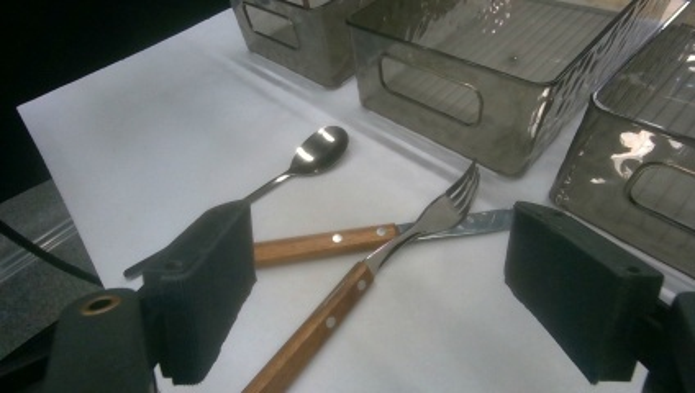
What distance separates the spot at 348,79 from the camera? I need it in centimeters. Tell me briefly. The camera sees the spot at 348,79 at a depth of 34.6cm.
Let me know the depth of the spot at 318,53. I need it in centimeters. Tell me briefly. From the viewpoint of this photo, the spot at 318,53 is 31.4cm away.
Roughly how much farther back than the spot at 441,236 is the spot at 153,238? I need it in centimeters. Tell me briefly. The extra depth of the spot at 153,238 over the spot at 441,236 is 3.5cm.
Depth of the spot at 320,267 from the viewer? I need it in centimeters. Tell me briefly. The spot at 320,267 is at a depth of 22.2cm.
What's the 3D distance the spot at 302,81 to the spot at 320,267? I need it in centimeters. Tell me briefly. Between the spot at 302,81 and the spot at 320,267, the distance is 21.0cm.
